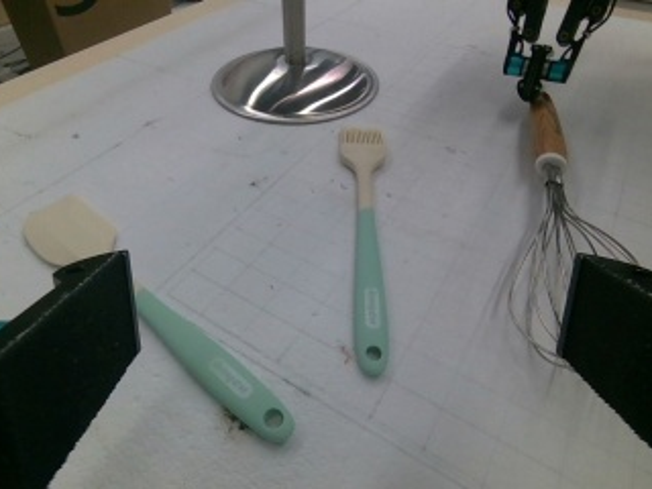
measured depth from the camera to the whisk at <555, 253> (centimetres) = 25.7
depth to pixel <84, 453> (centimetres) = 17.0
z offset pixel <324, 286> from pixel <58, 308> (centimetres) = 17.0
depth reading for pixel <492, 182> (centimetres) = 30.2
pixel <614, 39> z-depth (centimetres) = 48.6
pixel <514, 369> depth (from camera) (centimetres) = 20.4
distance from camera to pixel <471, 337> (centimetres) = 21.6
